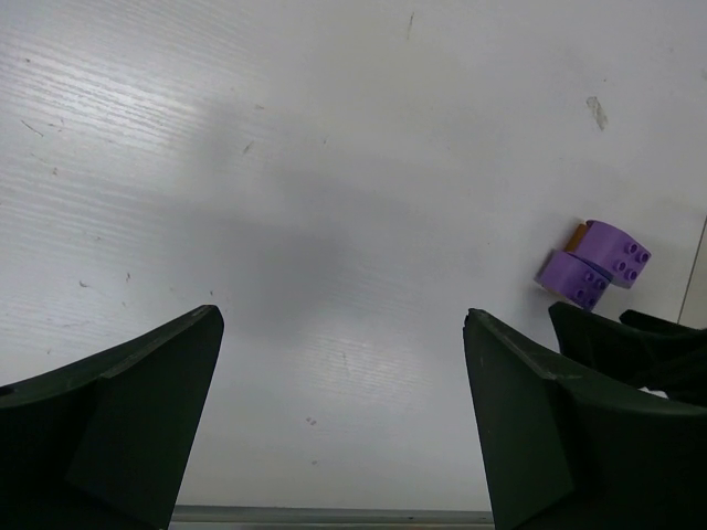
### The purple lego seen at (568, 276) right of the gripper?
yes

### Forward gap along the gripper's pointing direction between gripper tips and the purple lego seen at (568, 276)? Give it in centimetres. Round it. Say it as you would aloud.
fourteen centimetres

